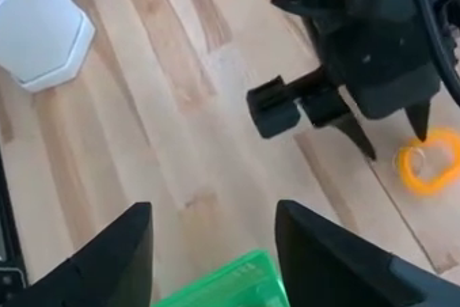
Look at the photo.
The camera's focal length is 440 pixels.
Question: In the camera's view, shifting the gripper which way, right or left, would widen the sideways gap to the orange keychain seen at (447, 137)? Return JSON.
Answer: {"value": "left"}

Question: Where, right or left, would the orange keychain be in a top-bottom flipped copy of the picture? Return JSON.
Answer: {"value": "right"}

